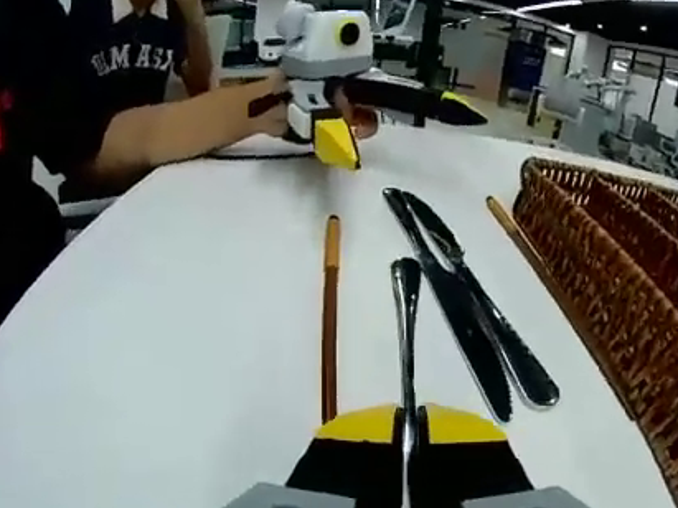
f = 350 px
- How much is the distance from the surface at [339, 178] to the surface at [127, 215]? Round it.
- 21 cm
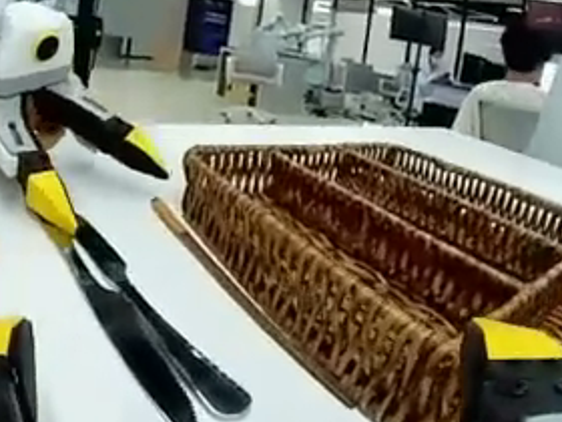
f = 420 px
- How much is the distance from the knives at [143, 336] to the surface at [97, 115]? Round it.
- 21 cm
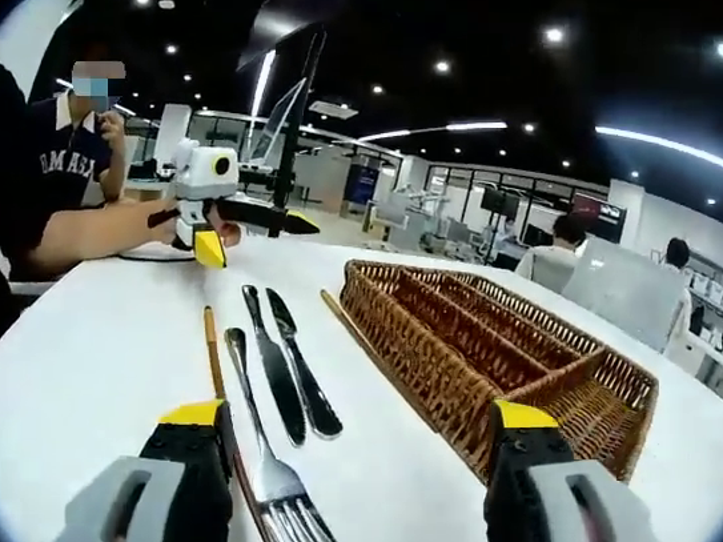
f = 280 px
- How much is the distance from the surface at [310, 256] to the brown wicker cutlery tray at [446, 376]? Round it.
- 40 cm
